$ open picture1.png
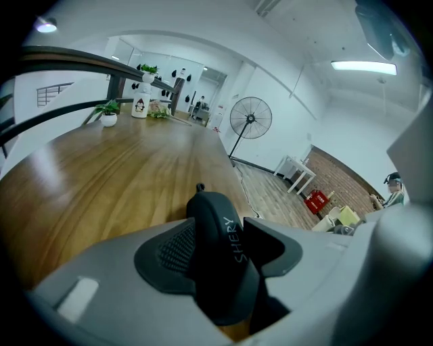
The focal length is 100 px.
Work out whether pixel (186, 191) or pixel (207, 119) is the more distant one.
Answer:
Pixel (207, 119).
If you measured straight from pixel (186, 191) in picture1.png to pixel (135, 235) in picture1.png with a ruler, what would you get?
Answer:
13 cm.
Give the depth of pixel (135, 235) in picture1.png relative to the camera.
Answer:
6 cm.
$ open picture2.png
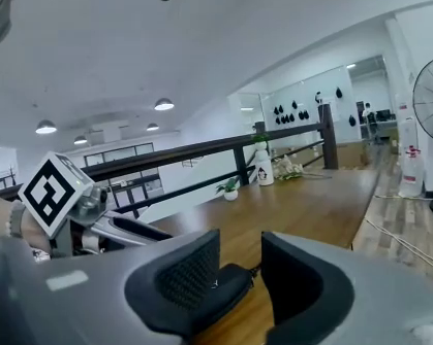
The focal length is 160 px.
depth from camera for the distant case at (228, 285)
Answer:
22 cm.
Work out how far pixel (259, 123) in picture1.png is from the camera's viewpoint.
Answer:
177 cm.
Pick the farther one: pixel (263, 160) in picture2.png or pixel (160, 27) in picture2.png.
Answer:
Pixel (160, 27) in picture2.png.
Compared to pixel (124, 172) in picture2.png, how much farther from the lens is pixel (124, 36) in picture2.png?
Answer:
140 cm.
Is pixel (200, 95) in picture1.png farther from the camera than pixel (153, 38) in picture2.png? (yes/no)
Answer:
Yes.
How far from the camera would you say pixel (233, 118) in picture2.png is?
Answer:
351 cm.
